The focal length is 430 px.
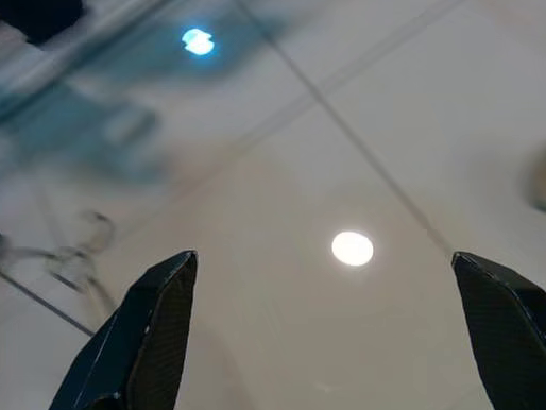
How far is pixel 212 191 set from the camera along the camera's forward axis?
0.817 metres

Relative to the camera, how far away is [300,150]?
0.805 meters

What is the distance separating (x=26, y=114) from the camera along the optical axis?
963mm

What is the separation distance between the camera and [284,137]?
2.682 feet

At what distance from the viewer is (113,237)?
0.824 m

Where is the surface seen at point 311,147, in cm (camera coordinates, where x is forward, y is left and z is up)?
(80.3, -7.1, 10.5)

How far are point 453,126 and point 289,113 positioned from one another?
0.986 feet

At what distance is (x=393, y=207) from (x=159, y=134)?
0.471 m

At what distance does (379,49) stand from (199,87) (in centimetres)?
36.2

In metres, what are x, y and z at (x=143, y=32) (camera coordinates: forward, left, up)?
(0.966, 0.280, 0.375)

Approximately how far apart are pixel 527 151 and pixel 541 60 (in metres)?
0.184

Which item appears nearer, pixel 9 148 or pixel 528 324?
pixel 528 324

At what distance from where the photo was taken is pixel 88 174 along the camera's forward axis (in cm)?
87.6

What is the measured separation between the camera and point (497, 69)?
2.629 ft

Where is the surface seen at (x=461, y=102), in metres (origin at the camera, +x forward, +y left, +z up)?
(0.791, -0.347, 0.188)

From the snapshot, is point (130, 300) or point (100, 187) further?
point (100, 187)

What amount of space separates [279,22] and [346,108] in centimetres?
24.4

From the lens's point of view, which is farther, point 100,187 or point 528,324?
point 100,187

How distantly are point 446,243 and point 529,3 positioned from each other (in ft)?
1.671

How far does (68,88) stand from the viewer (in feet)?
3.147

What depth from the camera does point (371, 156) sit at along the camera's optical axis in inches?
30.76
